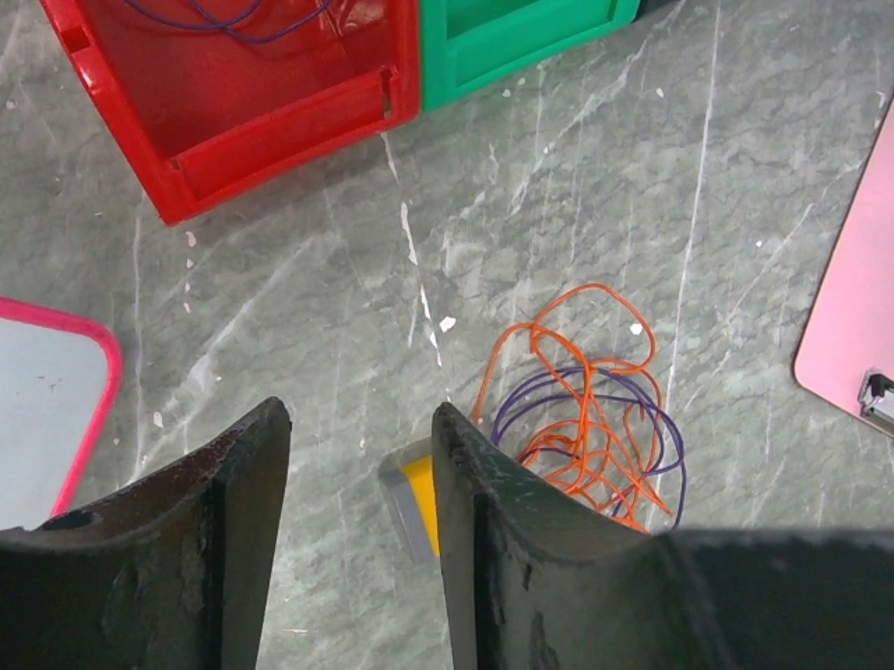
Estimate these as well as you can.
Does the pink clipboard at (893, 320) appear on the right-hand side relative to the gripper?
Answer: Yes.
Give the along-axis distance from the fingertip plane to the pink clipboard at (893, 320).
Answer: 17.3 cm.
